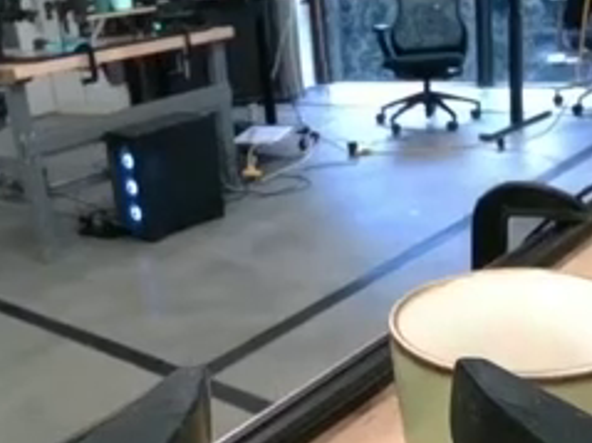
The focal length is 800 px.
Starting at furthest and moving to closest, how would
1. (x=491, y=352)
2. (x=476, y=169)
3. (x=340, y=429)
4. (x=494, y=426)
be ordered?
(x=476, y=169) > (x=340, y=429) > (x=491, y=352) > (x=494, y=426)

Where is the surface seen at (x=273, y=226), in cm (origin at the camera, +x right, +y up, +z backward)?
(-10.3, -2.4, -345.3)

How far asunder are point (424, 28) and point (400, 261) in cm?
239.5

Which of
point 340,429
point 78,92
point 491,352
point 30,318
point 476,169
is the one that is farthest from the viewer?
point 476,169

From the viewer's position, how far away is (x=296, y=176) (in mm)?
4154

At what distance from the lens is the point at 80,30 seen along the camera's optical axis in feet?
11.03

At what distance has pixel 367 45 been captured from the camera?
552.8 centimetres

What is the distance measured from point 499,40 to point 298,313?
303.2 centimetres

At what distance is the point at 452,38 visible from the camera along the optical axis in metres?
4.85

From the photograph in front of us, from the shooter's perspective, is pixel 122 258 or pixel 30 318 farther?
pixel 122 258

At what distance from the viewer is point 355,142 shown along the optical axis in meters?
4.65

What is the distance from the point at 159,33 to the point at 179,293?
1.20 meters

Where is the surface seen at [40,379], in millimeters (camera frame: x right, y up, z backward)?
(-753, -466, -2300)

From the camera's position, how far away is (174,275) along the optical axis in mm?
3016

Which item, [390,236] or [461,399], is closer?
[461,399]

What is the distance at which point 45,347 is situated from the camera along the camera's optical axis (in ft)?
8.22

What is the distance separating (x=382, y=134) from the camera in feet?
15.85

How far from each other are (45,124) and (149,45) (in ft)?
1.99

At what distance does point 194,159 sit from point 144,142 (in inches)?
9.96

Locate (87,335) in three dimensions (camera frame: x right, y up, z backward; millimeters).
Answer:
(-680, -371, -2562)

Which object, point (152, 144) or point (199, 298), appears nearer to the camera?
point (199, 298)

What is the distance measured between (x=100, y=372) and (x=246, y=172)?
197.6cm

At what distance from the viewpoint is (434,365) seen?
0.28 m
